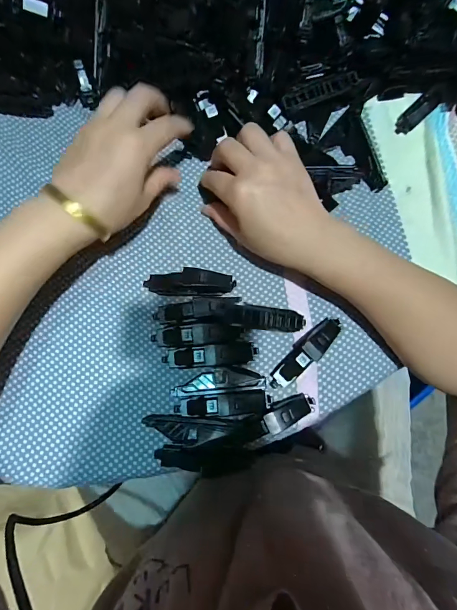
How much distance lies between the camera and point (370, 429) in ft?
1.812

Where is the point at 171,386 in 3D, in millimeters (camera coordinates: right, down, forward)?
(-50, 71, 307)

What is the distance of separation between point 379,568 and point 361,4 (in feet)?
1.510

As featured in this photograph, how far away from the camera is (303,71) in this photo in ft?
1.091

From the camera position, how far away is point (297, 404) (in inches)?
11.79

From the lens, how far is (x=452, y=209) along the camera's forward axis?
34.3cm

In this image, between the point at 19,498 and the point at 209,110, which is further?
the point at 19,498

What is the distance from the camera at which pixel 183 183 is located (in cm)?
34.3

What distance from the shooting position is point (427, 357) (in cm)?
28.5

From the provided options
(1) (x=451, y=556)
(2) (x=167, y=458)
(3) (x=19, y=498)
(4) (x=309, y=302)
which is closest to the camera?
(1) (x=451, y=556)

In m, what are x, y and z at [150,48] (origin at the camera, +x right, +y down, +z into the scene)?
(-0.069, -0.227, 0.311)

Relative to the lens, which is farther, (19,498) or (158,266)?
(19,498)

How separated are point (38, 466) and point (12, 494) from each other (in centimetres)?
62.4

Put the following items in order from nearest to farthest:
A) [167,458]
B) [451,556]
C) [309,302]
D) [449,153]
[451,556]
[167,458]
[309,302]
[449,153]

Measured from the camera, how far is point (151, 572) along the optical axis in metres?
0.247

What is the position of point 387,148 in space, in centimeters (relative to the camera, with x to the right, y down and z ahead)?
(16.3, -16.0, 36.0)

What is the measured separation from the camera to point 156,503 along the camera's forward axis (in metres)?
0.406

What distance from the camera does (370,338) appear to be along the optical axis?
1.044 feet

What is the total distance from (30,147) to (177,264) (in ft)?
0.654

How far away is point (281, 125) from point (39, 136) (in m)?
0.245

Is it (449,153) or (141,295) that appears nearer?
(141,295)

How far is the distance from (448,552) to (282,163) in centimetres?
29.0

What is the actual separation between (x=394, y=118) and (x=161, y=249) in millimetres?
277
